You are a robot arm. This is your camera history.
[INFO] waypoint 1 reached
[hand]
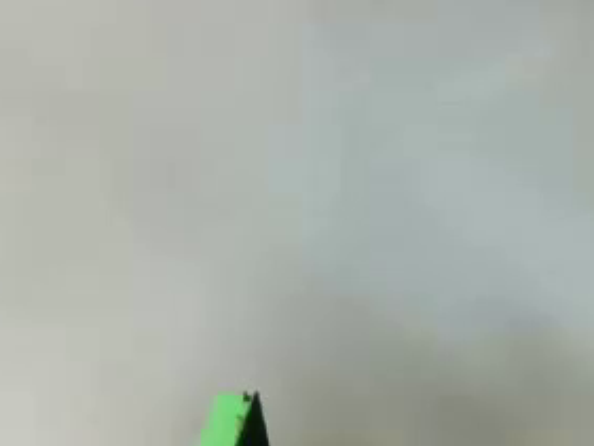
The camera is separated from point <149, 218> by 25.2 cm.
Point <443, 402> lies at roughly 24.1 cm from the camera.
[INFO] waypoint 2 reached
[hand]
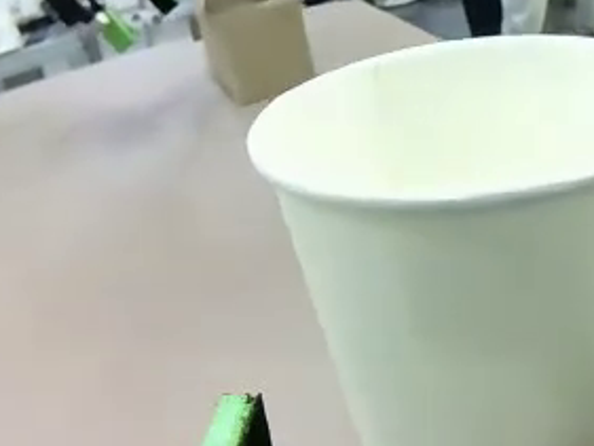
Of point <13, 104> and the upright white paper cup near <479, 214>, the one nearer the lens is the upright white paper cup near <479, 214>.
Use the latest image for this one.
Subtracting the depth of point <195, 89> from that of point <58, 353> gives -41.1 cm.
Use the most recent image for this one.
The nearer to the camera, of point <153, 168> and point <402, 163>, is point <402, 163>.
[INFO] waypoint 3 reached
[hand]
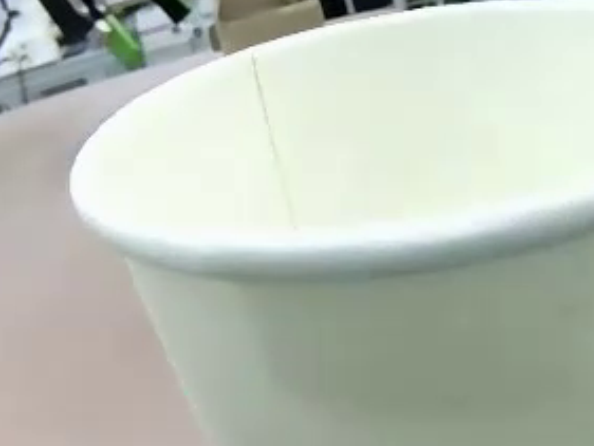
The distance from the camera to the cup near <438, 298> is 6.2 cm.
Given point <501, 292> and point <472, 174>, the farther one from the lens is point <472, 174>.
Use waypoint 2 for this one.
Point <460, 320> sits 12.3 cm from the camera.
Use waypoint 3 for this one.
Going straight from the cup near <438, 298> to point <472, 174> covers 8.0 cm.
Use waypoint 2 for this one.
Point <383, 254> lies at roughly 12.2 cm from the camera.
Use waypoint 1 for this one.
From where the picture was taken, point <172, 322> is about 24.9 cm away.
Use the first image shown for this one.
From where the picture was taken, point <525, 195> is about 24.4 cm away.
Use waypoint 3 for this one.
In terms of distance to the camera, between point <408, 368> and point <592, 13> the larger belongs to point <592, 13>.
